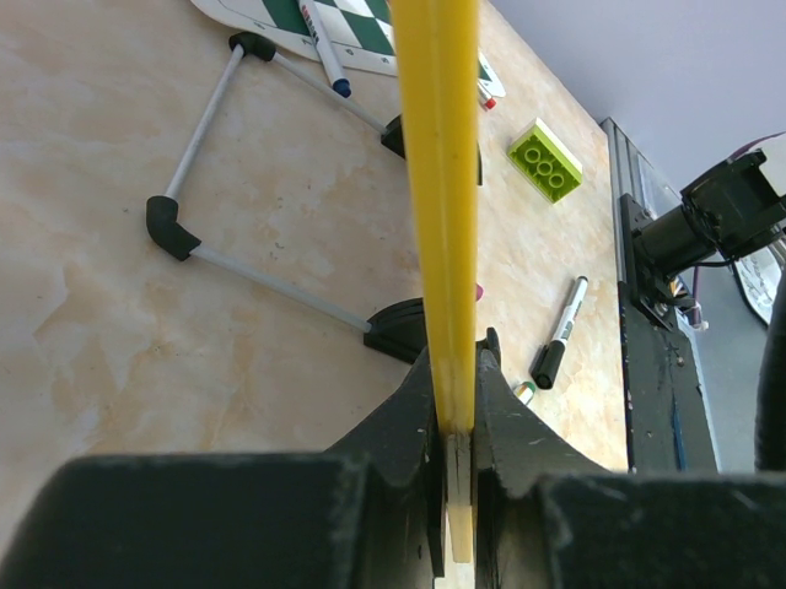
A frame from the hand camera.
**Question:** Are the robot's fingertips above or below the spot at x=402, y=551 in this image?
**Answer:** Above.

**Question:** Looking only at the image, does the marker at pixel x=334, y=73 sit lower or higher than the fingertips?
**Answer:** Higher.

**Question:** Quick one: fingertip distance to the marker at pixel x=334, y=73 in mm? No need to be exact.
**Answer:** 244 mm.

